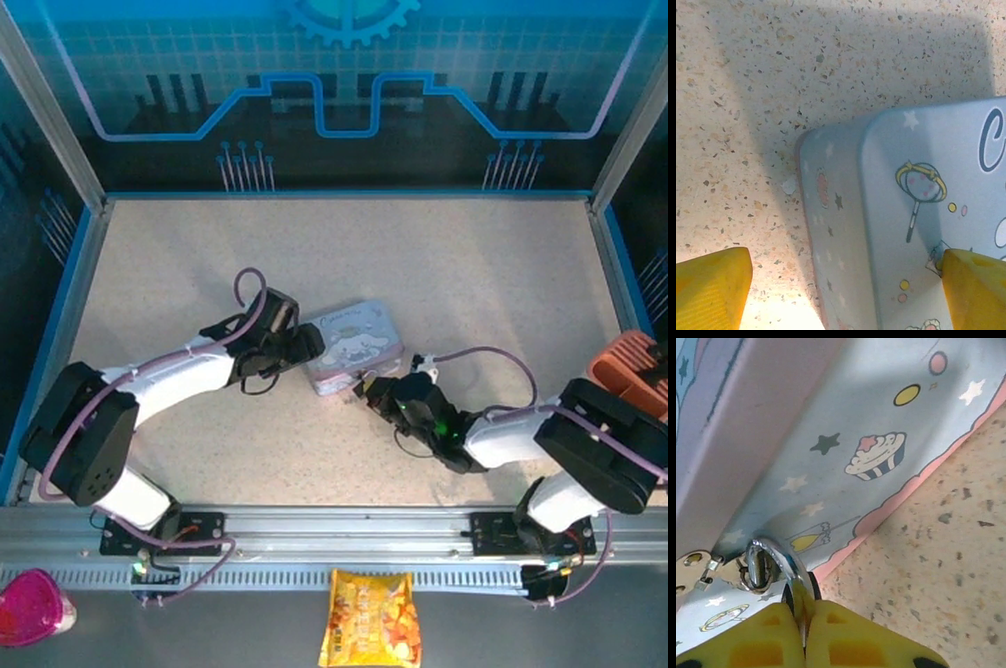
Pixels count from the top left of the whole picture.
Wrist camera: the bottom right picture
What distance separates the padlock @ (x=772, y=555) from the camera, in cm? 9.0 cm.
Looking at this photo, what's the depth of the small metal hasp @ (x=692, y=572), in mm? 90 mm.
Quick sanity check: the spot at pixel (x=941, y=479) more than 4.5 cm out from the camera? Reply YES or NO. YES.
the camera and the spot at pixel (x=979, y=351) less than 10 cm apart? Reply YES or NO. YES.
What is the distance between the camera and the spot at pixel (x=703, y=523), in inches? 3.0 in.
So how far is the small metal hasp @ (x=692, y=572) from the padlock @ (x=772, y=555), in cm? 2.3 cm.
